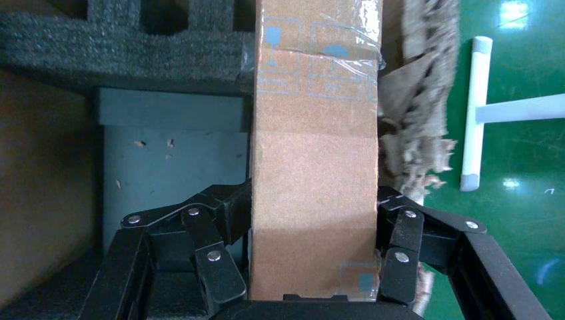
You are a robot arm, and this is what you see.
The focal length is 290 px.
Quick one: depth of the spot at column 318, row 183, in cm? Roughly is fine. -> 12 cm.
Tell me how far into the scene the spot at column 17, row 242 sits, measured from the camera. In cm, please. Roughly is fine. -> 27 cm.
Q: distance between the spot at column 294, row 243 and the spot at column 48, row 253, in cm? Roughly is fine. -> 33 cm.
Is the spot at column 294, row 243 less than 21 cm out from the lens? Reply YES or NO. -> YES.
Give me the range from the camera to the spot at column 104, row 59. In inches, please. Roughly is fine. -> 9 in.
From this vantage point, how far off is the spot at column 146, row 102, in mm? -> 311 mm.
